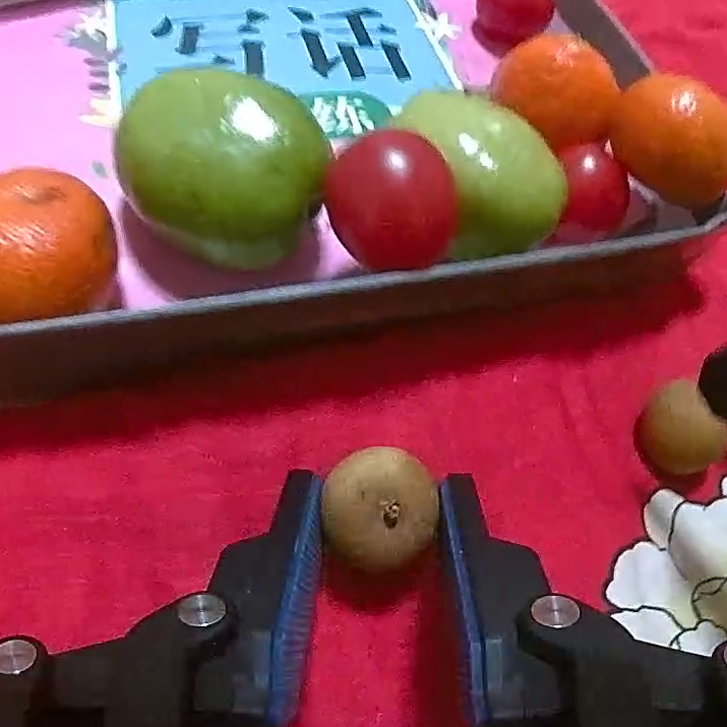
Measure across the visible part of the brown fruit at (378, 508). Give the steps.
Physical span ≈ 2.3 cm
Edge pixels: (367, 448), (391, 569)
Span in the image = sqrt((391 - 367)^2 + (569 - 448)^2) = 123 px
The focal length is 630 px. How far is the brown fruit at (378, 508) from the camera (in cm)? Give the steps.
Distance from the camera = focal length * physical span / span in the image = 630 * 2.3 / 123 = 11.8 cm
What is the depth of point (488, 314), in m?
0.164
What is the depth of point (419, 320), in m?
0.157
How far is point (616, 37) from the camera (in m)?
0.205
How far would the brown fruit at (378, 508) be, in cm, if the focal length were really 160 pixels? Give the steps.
Distance from the camera = focal length * physical span / span in the image = 160 * 2.3 / 123 = 3.0 cm
